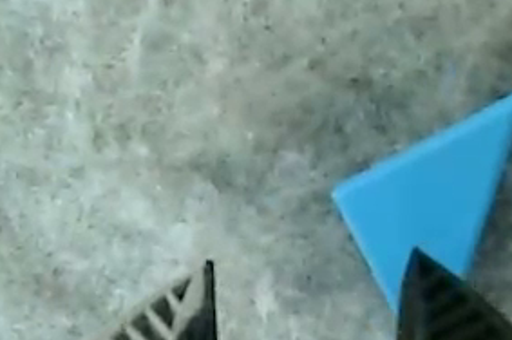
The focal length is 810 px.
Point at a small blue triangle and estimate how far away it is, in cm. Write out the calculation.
Position in the image: (427, 196)
Edges: (426, 140), (478, 241)
Size in the image = √((478 - 426)² + (241 - 140)²) = 114 px
Physical size ≈ 1.8 cm
Depth = focal length · physical size / size in the image = 810 · 1.8 / 114 = 12.8 cm
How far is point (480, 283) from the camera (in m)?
0.14
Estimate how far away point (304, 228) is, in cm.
14.5
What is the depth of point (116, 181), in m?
0.15
